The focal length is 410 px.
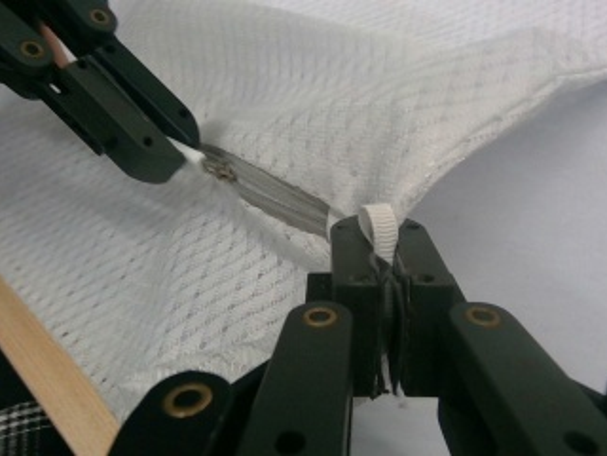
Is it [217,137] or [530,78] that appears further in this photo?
[217,137]

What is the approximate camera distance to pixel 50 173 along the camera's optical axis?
229 millimetres

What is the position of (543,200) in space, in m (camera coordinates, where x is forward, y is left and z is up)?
(0.153, -0.094, 0.011)

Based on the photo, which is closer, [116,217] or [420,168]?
[420,168]

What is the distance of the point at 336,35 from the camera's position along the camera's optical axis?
19.9 cm

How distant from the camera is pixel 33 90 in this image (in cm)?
12.8

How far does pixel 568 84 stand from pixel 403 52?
7.3 cm

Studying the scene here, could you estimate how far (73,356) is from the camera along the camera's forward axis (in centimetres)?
18.2

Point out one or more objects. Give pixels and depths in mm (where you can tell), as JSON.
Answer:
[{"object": "zipper tape", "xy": [270, 194], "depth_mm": 170}, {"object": "slider", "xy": [219, 170]}]

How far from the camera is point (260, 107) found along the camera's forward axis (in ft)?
0.65

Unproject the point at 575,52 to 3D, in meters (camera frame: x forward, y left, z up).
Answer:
(0.160, -0.112, 0.073)

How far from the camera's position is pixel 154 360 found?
0.16m

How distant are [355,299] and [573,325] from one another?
0.10 metres

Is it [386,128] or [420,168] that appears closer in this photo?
[420,168]

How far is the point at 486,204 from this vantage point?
0.16 meters

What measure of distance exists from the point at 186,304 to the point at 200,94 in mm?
112

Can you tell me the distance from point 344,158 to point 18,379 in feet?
0.72

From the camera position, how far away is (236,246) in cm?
17.4
